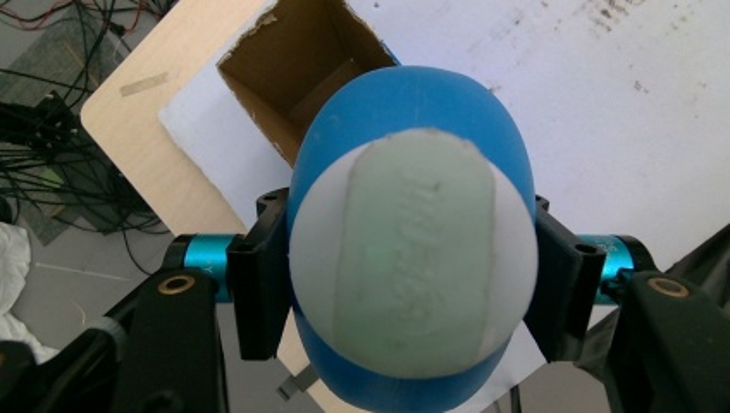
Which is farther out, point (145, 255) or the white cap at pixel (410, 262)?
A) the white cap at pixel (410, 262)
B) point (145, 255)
B
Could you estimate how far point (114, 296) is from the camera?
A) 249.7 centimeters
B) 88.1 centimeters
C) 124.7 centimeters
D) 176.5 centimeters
C
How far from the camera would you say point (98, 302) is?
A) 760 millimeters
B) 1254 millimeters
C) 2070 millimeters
B
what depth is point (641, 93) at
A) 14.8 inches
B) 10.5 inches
A
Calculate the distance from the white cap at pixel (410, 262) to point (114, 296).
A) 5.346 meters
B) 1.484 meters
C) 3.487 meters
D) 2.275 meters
B
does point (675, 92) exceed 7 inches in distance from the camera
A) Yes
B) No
A
